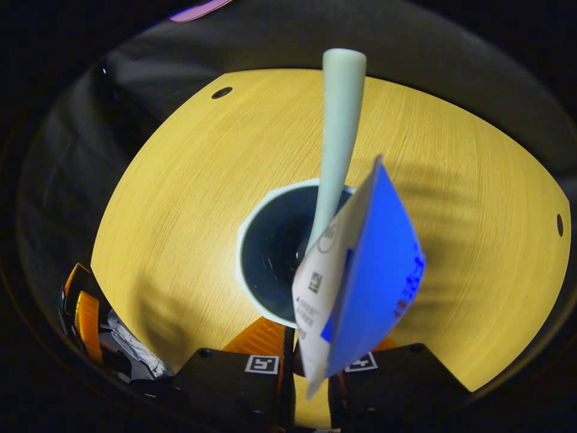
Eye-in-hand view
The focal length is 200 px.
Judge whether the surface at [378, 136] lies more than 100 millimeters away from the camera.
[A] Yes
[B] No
A
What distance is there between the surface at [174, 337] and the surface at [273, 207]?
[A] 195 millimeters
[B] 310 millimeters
B
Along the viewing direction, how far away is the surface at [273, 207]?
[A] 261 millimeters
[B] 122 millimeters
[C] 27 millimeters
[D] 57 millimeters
B
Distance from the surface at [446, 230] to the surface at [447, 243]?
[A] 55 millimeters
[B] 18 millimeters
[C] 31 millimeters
B
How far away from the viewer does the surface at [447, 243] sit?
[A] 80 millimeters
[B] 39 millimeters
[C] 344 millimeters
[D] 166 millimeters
D
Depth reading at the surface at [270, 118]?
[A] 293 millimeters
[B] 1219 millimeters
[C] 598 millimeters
A
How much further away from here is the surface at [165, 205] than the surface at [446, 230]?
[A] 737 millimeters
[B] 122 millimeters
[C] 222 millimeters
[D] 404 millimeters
B
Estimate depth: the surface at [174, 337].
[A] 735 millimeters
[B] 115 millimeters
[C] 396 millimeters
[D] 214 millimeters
D
